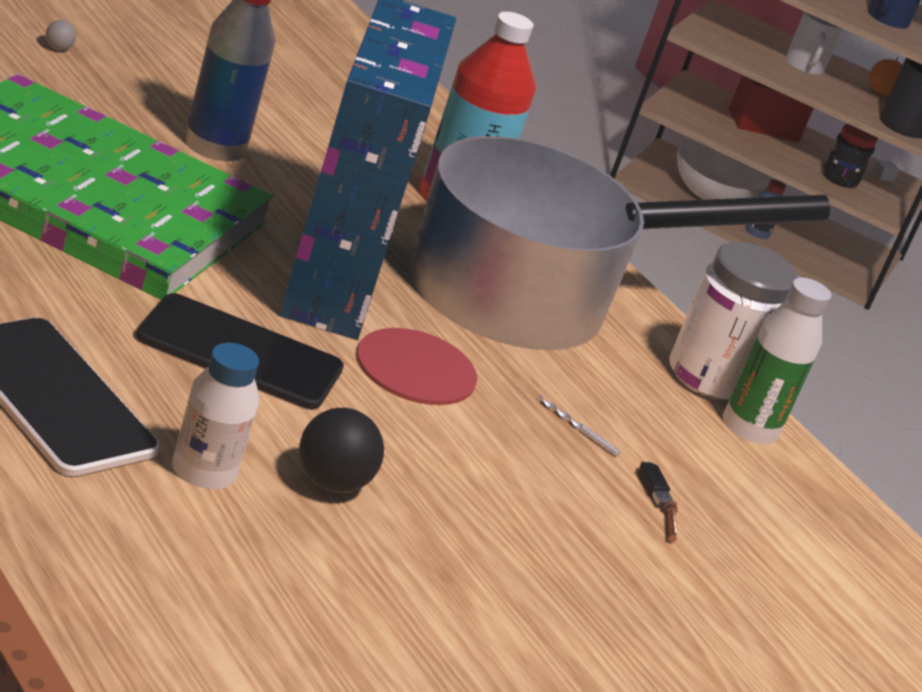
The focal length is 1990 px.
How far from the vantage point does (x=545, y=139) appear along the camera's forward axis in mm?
3651

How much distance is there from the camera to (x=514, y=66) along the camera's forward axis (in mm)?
1644

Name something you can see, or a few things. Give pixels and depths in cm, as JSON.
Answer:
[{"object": "bottle", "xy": [778, 364], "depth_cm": 150.1}, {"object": "ball", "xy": [60, 35], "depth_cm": 173.0}]

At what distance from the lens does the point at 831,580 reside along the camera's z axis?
1414 mm

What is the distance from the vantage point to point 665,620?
1.319 metres

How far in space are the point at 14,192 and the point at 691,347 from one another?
1.739 ft

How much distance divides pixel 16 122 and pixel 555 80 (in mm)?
2407

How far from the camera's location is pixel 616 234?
1.627m

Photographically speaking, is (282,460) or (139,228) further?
(139,228)

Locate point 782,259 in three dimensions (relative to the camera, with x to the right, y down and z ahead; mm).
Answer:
(251, -67, 1561)

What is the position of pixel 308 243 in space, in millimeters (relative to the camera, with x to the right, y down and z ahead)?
(-111, -75, 1457)

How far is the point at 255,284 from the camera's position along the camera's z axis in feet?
4.989

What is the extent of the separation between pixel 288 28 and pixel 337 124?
546 millimetres

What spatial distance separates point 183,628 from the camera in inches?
46.40

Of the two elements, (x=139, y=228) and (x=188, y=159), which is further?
(x=188, y=159)

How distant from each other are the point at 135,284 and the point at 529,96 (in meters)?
0.389

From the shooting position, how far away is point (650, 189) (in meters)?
3.576

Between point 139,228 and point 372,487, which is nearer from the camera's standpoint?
point 372,487
